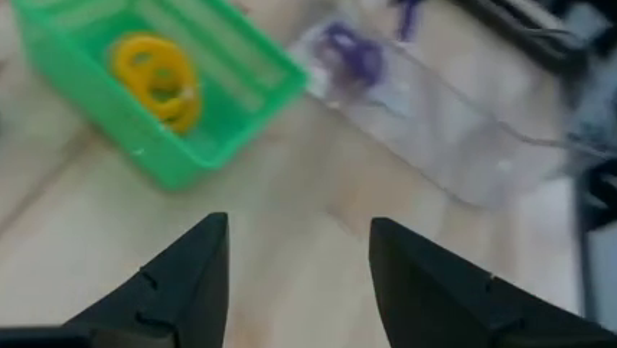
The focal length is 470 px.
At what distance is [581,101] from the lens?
23.23 inches

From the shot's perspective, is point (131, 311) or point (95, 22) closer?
point (131, 311)

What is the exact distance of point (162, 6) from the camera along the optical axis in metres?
0.324

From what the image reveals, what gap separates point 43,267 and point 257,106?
6.83 inches

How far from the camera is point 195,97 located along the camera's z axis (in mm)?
306

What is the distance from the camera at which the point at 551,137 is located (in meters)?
0.565

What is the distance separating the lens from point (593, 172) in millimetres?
754

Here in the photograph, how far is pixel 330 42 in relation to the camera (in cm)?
44.3

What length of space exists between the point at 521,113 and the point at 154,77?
1.435ft

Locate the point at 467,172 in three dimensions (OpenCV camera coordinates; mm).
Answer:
(138, -2, 425)

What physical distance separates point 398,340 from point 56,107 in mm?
256

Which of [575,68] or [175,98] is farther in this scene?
[575,68]

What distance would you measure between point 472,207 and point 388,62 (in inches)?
5.84

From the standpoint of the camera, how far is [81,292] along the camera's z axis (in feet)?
0.726

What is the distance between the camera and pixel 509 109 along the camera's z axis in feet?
1.829

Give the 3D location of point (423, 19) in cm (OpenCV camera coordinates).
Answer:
(13.6, -18.6, 56.9)

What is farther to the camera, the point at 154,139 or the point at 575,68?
the point at 575,68

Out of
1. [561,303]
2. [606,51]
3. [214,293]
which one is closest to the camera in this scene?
[214,293]

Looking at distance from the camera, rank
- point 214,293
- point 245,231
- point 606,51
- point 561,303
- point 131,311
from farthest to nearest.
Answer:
1. point 606,51
2. point 561,303
3. point 245,231
4. point 214,293
5. point 131,311

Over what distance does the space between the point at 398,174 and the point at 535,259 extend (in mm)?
146

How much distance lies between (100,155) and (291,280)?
138 millimetres

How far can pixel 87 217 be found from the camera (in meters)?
0.247

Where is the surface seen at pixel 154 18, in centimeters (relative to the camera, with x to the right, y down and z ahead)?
(-11.4, -11.5, 33.1)
